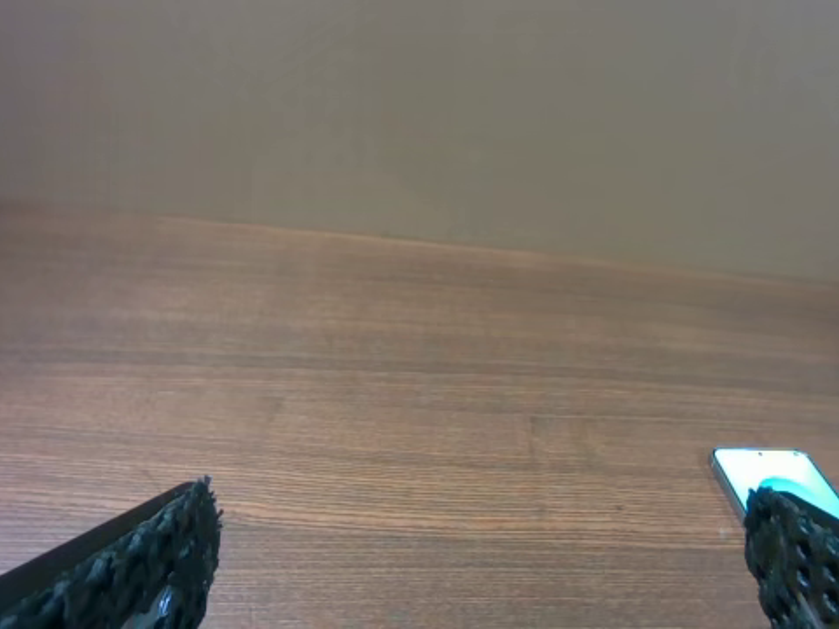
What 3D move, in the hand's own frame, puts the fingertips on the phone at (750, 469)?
Right 16.6 centimeters / down 17.6 centimeters / forward 21.3 centimeters
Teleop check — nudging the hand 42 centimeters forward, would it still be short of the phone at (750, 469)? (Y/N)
N
